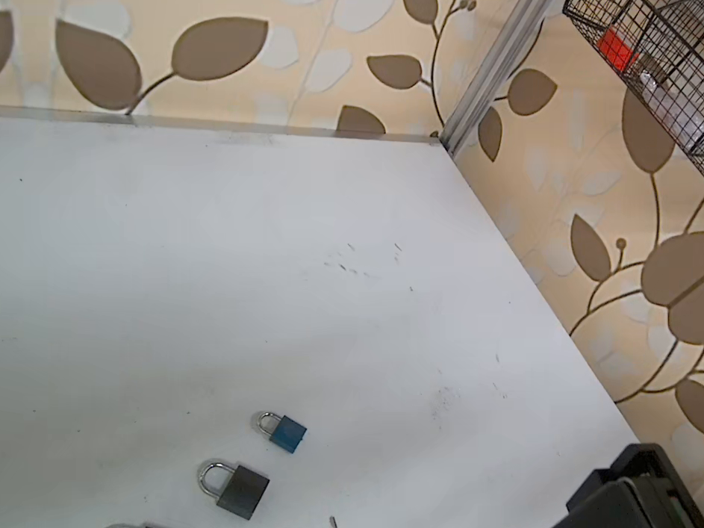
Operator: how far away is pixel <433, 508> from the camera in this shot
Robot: approximately 47.2 cm
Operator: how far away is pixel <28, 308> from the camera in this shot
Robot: approximately 47.5 cm
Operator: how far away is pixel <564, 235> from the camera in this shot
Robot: approximately 78.8 cm
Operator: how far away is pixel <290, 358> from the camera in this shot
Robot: approximately 52.6 cm
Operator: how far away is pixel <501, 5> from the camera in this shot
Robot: approximately 77.7 cm
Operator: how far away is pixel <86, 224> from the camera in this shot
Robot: approximately 54.5 cm
